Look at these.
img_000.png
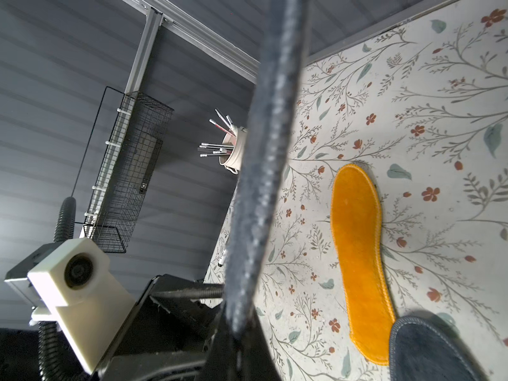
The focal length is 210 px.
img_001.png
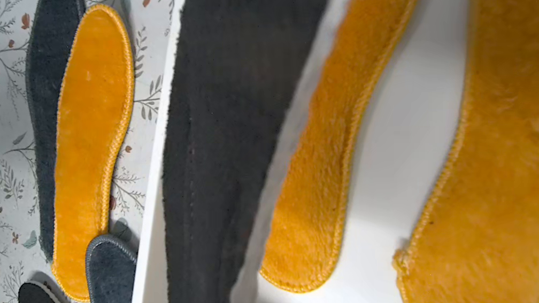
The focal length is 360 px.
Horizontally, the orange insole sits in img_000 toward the right.
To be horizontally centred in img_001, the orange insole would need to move right.
